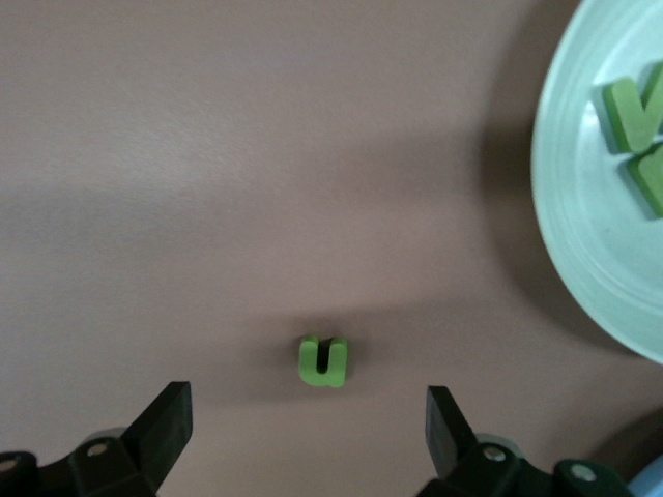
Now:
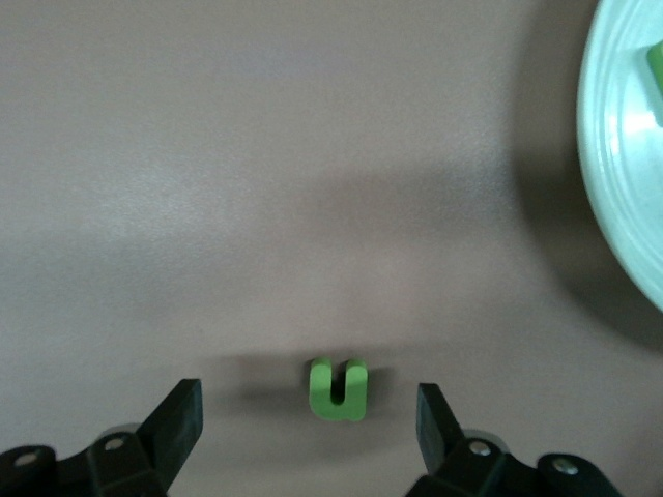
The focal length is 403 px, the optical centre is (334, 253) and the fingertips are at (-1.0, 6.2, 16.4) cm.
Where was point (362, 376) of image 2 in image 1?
[343, 351]
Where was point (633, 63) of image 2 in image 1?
[590, 96]
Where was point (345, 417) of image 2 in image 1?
[327, 384]
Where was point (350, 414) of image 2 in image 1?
[332, 381]
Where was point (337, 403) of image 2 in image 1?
[321, 372]
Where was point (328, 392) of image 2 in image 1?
[315, 363]
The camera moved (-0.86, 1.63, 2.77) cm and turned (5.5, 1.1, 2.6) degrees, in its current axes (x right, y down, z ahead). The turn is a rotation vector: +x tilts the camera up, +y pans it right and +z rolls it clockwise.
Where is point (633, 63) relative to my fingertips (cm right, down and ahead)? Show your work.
Same point in image 1: (590, 96)
Lens distortion: small
Corrected for the turn = (590, 96) rotated by (-5.5, -1.1, -2.6) degrees = (565, 130)
Parallax in x = 565 - 633 = -68 px
Pixels from centre = 565 - 334 = 231 px
Depth = (focal length · move right - pixels from centre · move ahead) / parallax = (403 · (-0.86) - 231 · 2.77) / (-68) = (-346.58 - 639.87) / (-68) = -986.45 / (-68) = 14.5 cm
Right of the camera ≈ 10.9 cm
Down from the camera ≈ -6.9 cm
From the fingertips = (right, down, depth) - fingertips = (10.9, -6.9, 14.5) - (-1.0, 6.2, 16.4) = (11.9, -13.1, -1.9) cm
Would closing now pinch that exact spot? no
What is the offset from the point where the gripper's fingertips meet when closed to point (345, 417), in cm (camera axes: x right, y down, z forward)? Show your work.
Same point in image 1: (327, 384)
Lens distortion: small
Corrected for the turn = (327, 384) rotated by (-5.5, -1.1, -2.6) degrees = (326, 429)
Parallax in x = 326 - 345 = -19 px
Pixels from centre = 326 - 334 = -8 px
Depth = (focal length · move right - pixels from centre · move ahead) / parallax = (403 · (-0.86) - (-8) · 2.77) / (-19) = (-346.58 - (-22.16)) / (-19) = -324.42 / (-19) = 17.1 cm
Right of the camera = (x - centre x) · depth / focal length = (345 - 334) · 17.1 / 403 = 0.5 cm
Down from the camera = (y - centre y) · depth / focal length = (417 - 253) · 17.1 / 403 = 7.0 cm
From the fingertips = (right, down, depth) - fingertips = (0.5, 7.0, 17.1) - (-1.0, 6.2, 16.4) = (1.5, 0.8, 0.7) cm
Would closing now pinch that exact spot? maybe
